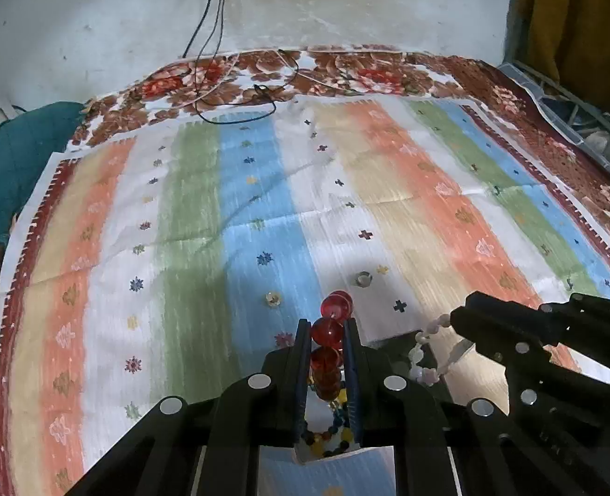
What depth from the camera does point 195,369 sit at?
0.898 ft

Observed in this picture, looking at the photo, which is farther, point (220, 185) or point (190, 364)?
point (220, 185)

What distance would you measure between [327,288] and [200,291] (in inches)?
6.25

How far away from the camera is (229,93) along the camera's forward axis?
70.4 centimetres

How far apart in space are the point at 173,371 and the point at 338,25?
1.050 m

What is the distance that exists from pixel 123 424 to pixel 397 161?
1.956ft

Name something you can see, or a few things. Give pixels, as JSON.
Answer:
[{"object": "multicolored bead bracelet", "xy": [325, 440]}, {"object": "red bead bracelet", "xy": [328, 331]}, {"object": "pale pink-and-white bead bracelet", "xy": [428, 351]}]

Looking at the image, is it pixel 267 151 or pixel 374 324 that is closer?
pixel 374 324

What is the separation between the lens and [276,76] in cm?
74.4

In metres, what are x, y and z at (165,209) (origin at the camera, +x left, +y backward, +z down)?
(0.233, -0.434, -0.066)

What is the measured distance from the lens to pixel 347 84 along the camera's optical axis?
2.427 ft

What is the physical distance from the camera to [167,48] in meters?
0.690

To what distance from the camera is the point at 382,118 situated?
630 millimetres

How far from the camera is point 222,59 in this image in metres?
0.763

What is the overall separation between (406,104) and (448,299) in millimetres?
599

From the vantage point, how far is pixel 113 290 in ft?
1.093

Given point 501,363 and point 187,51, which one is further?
point 187,51

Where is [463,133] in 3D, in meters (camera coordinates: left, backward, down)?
(-0.407, -0.624, -0.306)
